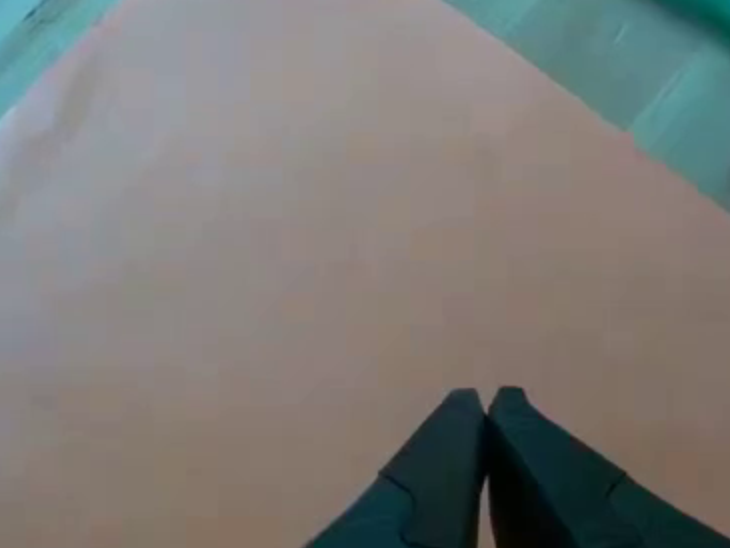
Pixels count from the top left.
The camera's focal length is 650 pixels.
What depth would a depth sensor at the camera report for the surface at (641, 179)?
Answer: 0.169 m.
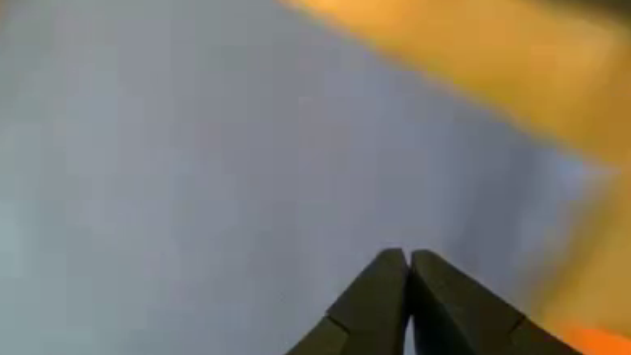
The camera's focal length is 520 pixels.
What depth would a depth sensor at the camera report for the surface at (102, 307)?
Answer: 0.248 m.
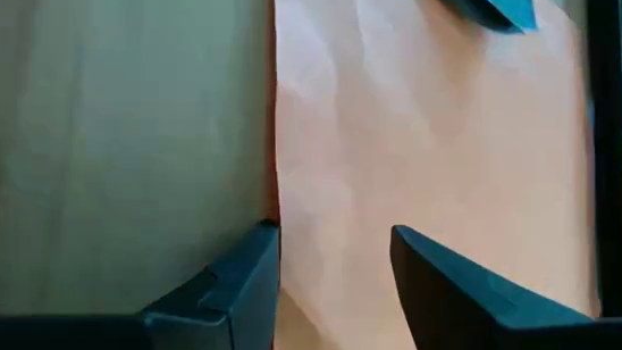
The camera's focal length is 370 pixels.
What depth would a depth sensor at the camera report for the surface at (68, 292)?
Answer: 0.074 m.
